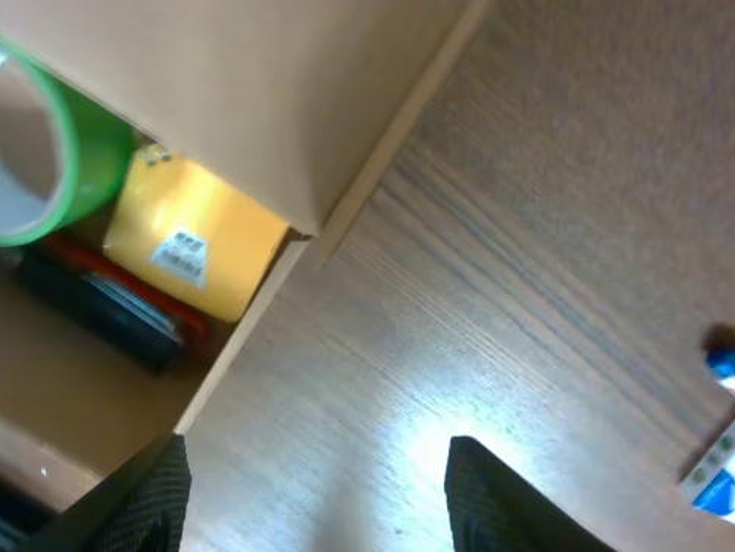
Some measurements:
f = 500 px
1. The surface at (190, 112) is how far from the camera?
0.134 meters
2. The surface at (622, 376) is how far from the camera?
0.265 meters
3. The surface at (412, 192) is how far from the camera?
0.238 meters
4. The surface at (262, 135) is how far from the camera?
0.135 meters
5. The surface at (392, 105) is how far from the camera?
0.132 meters
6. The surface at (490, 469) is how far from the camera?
0.079 meters
